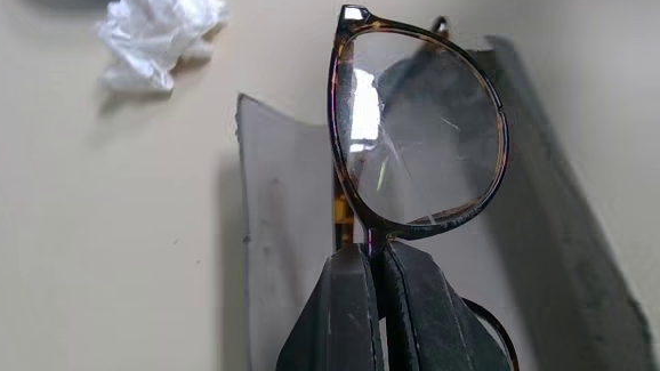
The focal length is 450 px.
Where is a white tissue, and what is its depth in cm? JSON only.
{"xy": [165, 13], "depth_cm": 23.6}
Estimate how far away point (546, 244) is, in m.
0.157
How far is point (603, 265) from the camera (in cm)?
15.0
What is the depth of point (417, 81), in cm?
12.5
